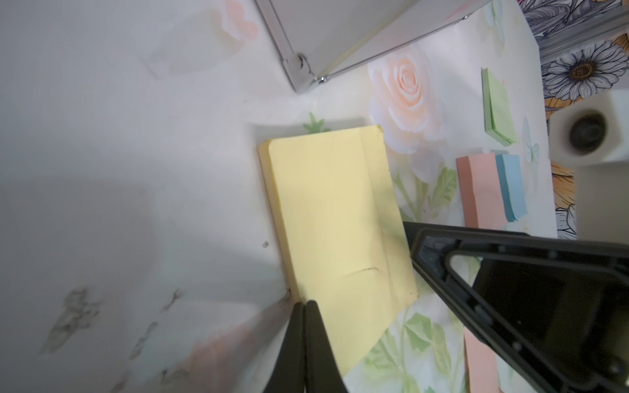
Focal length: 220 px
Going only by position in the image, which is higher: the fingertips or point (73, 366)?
The fingertips.
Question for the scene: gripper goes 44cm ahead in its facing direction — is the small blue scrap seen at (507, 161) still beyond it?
No.
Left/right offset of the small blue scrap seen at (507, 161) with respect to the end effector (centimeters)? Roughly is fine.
right 25
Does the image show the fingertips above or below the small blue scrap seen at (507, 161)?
Below.
